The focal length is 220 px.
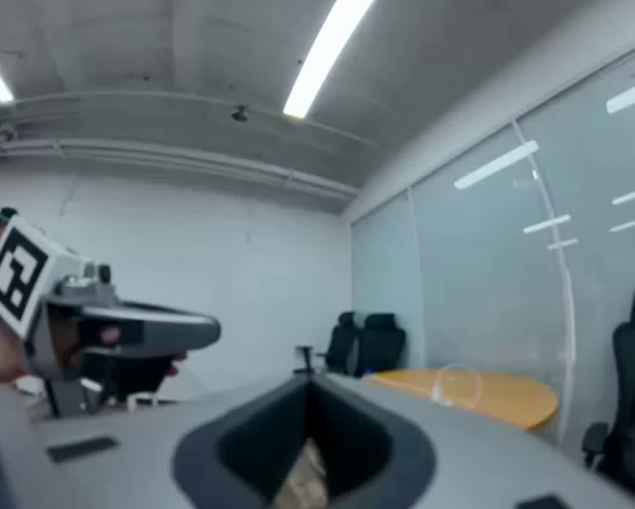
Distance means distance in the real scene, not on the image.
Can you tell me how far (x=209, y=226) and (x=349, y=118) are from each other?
218.9 cm

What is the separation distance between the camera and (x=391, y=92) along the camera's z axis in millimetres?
2154

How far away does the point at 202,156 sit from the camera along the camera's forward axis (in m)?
2.022

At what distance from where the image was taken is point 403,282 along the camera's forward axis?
6.438 feet

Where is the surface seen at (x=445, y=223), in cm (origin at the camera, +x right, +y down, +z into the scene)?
(101.6, -25.7, 160.9)

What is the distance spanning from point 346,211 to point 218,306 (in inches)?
81.01

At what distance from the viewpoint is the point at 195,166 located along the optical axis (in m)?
2.116

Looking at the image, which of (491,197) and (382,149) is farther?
(382,149)

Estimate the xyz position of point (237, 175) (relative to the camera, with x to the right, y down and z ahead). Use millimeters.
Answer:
(-895, -906, 2327)

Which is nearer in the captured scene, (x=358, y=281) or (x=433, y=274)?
(x=433, y=274)

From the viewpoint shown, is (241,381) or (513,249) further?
(241,381)

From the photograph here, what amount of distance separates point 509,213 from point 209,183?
9.871 ft

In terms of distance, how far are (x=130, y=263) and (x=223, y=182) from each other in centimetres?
149.7

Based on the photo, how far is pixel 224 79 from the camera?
199.9 cm

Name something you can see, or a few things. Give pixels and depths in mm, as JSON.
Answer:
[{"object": "table", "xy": [478, 394], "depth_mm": 772}]

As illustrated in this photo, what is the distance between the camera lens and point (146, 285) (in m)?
2.011

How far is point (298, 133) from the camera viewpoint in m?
2.579

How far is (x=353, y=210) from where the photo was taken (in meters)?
2.845
